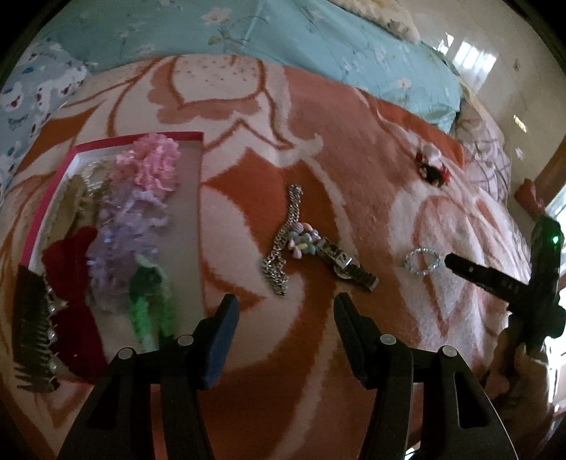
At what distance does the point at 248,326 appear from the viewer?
6.96 inches

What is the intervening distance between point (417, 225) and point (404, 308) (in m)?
0.155

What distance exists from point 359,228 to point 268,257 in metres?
0.126

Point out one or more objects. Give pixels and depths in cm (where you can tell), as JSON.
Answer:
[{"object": "watch", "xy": [345, 264], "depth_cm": 22.8}, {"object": "black comb", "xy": [32, 325]}, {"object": "red-rimmed tray", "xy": [195, 170], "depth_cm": 23.4}, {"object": "teal quilt", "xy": [283, 38]}, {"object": "green hair tie", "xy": [148, 308]}, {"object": "silver chain", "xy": [283, 243]}]

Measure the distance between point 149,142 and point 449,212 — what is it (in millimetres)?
514

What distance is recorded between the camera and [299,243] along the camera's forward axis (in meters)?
0.240

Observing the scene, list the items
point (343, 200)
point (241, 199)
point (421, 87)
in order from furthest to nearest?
point (421, 87)
point (343, 200)
point (241, 199)

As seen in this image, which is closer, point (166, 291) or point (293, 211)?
point (166, 291)

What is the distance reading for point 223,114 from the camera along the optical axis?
32.2 centimetres

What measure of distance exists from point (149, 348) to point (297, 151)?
0.339 metres

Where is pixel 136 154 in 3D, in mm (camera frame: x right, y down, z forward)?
(-170, -101, 192)

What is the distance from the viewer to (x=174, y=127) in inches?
10.87

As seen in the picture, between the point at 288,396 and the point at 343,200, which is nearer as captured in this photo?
the point at 288,396

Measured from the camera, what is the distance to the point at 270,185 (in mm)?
284

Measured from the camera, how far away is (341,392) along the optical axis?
0.161 metres

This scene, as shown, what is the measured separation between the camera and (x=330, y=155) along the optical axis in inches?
13.81

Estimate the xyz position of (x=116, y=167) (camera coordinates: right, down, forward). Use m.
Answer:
(-0.190, -0.086, 0.180)

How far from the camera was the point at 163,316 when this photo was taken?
0.143 m
